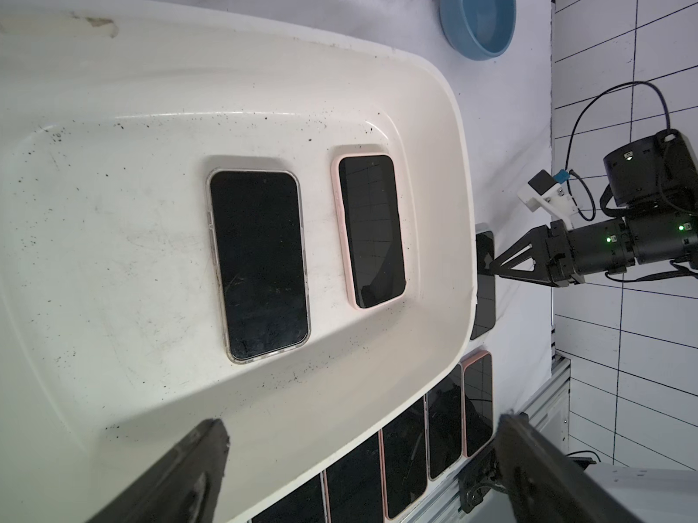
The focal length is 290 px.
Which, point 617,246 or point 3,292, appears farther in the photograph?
point 617,246

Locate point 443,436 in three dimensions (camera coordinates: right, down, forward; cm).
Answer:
(13.4, 23.5, 42.0)

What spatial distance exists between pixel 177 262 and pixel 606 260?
0.42m

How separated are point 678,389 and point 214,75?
0.82 metres

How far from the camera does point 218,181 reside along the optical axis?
0.23 meters

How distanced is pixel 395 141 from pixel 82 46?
255 millimetres

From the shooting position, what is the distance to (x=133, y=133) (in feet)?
0.65

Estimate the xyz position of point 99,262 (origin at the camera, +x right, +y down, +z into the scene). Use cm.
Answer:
(-16.6, 0.0, 19.5)

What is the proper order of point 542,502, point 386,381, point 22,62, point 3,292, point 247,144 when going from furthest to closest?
point 386,381 → point 247,144 → point 3,292 → point 22,62 → point 542,502

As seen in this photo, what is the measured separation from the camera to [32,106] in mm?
167

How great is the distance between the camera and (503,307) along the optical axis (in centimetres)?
49.9

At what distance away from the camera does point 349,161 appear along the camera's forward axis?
28.9 cm

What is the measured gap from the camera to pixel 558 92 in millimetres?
553

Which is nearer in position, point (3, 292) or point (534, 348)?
point (3, 292)

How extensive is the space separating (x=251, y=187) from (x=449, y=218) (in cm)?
19.7

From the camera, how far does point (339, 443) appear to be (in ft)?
0.76

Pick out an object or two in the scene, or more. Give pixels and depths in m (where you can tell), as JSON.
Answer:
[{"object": "clear-cased phone", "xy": [258, 265]}, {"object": "pink-cased phone", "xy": [372, 231], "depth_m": 0.310}]

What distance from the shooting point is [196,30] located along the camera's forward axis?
152 millimetres
